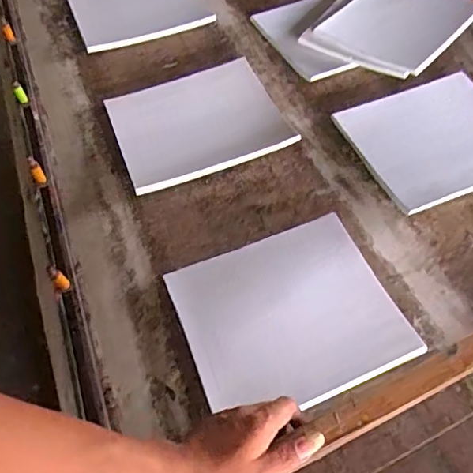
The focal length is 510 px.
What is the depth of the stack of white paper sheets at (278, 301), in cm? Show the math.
Opposite edges: (195, 367), (390, 295)
Actual size ≈ 26.9 cm
Size in pixels = sqrt((390 - 195)^2 + (367 - 295)^2) = 208 px
Distance from the camera = focal length * actual size / size in pixels = 510 * 26.9 / 208 = 66.0 cm
